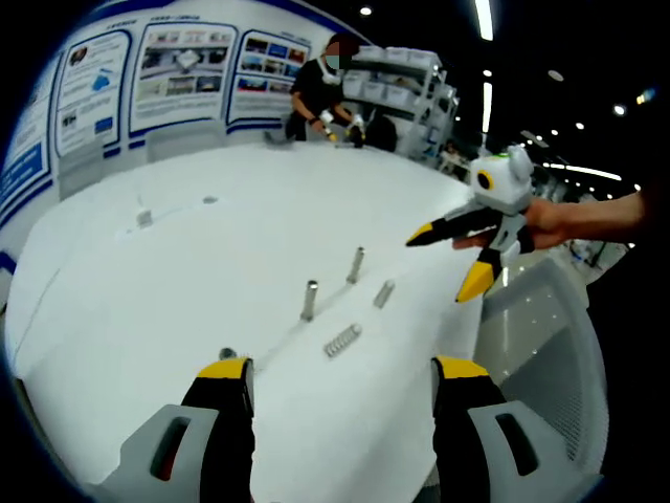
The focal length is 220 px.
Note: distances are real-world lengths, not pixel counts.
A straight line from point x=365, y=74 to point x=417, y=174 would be 2.483 m long.
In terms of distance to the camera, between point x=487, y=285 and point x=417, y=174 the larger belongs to point x=417, y=174.
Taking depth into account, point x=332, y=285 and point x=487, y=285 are 0.207 m apart.
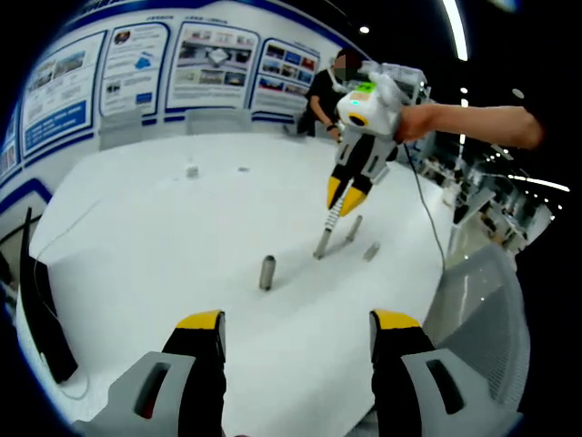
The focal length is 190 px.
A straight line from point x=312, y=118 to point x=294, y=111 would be 1.185 m long.
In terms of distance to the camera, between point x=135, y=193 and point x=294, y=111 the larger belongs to point x=294, y=111.
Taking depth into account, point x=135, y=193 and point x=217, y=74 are 1.974 m apart.
